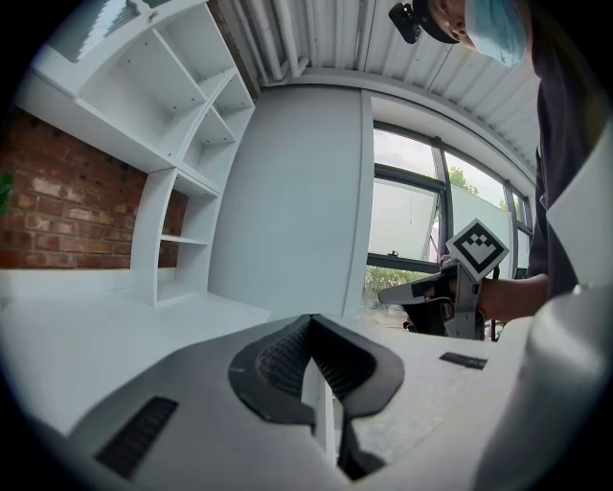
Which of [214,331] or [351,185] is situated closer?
[214,331]

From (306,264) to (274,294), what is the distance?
0.309 meters

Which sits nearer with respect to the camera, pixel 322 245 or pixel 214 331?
pixel 214 331

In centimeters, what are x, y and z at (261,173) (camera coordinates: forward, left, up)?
(102.6, 36.4, 55.6)

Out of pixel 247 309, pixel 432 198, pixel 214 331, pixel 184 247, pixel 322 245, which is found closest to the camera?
pixel 214 331

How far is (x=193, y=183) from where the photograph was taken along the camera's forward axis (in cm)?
50.5

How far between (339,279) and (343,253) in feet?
0.572

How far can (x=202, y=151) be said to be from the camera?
0.691m

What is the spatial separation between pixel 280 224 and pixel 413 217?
135.3 cm

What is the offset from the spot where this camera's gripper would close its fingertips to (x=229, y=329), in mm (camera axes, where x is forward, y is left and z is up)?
(305, 277, -233)

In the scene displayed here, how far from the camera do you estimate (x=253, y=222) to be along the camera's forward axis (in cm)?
99.7

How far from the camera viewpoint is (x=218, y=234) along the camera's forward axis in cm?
100.8

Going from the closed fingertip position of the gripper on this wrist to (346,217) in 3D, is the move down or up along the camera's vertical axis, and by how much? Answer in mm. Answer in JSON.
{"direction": "up", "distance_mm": 243}

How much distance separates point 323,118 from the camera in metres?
1.046

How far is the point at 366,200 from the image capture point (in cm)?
96.2

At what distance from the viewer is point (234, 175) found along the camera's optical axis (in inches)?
41.01

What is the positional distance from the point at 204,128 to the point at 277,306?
1172 mm

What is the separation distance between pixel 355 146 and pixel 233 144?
90.2cm

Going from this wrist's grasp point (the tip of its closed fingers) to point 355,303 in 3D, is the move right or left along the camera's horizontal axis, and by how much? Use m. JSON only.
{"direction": "right", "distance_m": 0.306}

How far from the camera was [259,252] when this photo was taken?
97.6cm

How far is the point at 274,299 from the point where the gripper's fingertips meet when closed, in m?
0.929

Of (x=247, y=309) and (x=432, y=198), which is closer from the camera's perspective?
(x=247, y=309)

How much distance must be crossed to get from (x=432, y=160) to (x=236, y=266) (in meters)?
2.427

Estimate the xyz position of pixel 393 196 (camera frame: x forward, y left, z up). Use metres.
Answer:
(1.341, -0.873, 0.506)

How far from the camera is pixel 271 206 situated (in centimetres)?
99.8

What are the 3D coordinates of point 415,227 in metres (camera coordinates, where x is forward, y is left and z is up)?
(1.325, -1.119, 0.180)

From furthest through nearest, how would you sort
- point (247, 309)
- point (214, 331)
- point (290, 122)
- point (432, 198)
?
point (432, 198) → point (290, 122) → point (247, 309) → point (214, 331)
